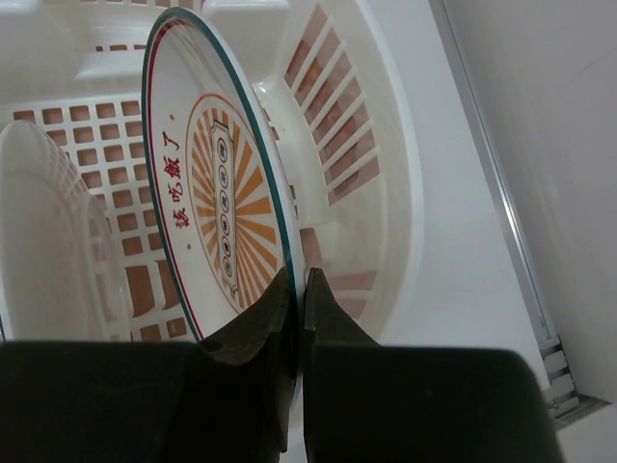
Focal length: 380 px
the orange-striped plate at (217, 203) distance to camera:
0.208 metres
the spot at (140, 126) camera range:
0.355 metres
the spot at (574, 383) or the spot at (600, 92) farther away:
the spot at (574, 383)
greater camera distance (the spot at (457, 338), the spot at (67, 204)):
the spot at (457, 338)
